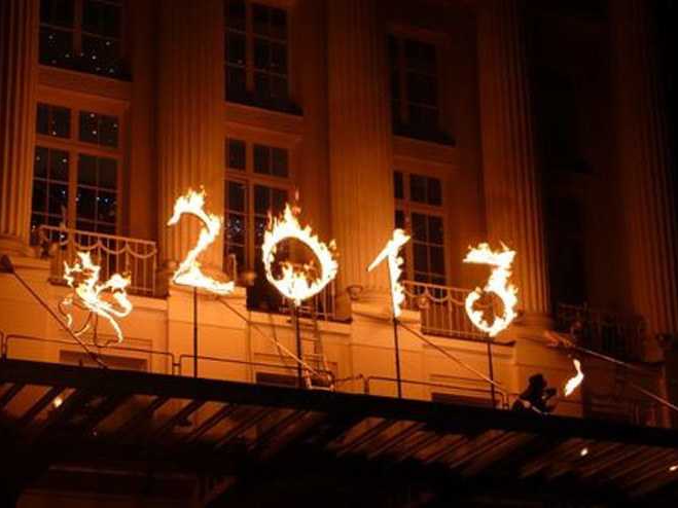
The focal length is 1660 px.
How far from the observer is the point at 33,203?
107ft

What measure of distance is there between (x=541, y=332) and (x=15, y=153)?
12013 mm

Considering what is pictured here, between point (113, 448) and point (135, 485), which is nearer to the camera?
point (113, 448)

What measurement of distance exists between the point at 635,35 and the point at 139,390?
20435 mm

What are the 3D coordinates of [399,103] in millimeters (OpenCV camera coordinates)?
(1414, -3510, 38547)

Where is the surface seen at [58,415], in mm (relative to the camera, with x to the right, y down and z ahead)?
(-3929, 2267, 23226)

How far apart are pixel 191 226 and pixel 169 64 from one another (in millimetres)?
3512

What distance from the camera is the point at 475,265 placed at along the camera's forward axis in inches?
1459

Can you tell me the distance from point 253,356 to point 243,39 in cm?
807

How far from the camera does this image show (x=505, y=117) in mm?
37578

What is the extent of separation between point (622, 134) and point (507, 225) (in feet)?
15.9

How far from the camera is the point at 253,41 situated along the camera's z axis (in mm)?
36560

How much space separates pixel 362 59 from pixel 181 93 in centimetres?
466

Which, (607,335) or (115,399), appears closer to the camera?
(115,399)

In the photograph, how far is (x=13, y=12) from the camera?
31.3 m

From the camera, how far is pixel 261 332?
105ft

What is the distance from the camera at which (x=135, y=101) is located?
112ft

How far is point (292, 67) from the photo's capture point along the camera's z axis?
121 ft

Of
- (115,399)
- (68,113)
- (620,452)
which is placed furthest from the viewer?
(68,113)

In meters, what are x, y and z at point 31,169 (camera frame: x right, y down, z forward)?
(-5.75, -1.59, 31.02)

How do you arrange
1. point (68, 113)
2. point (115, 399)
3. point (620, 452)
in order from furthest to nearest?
point (68, 113), point (620, 452), point (115, 399)

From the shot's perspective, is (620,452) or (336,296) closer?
(620,452)

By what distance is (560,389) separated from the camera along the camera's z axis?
35565mm
